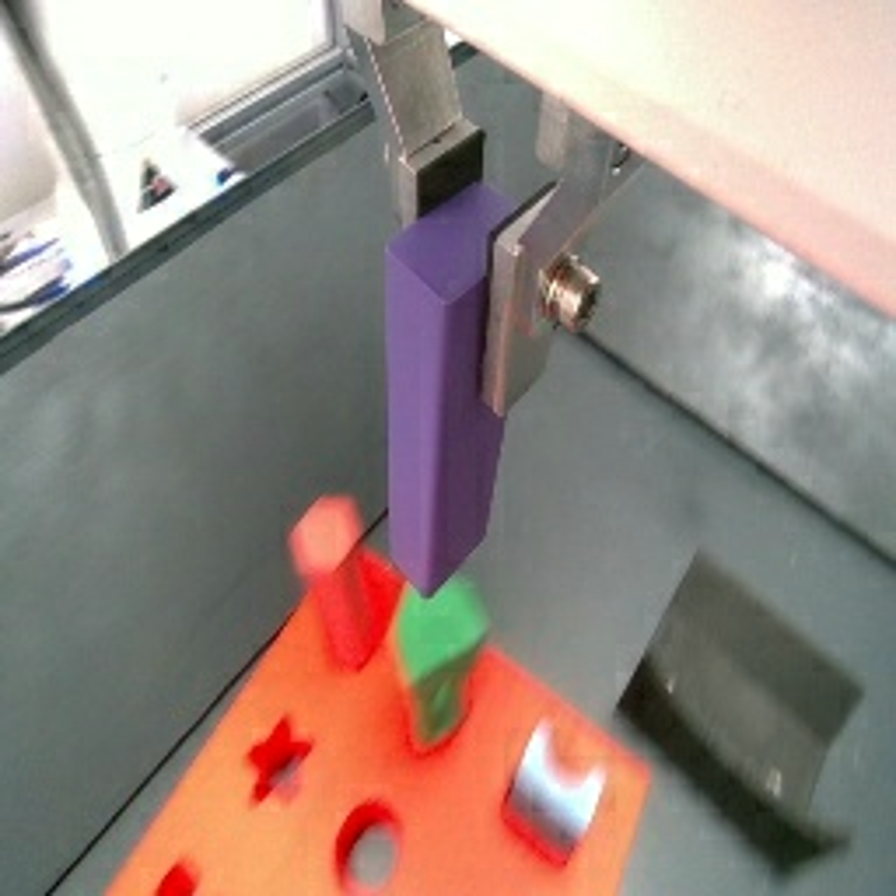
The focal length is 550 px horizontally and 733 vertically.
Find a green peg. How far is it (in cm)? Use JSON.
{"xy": [439, 666], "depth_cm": 25.1}
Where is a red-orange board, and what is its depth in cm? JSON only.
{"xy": [229, 813], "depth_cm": 31.3}
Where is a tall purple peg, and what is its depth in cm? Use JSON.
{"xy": [439, 407], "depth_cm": 14.3}
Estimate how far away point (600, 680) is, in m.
0.400
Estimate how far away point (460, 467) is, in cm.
16.7
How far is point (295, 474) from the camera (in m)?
0.418
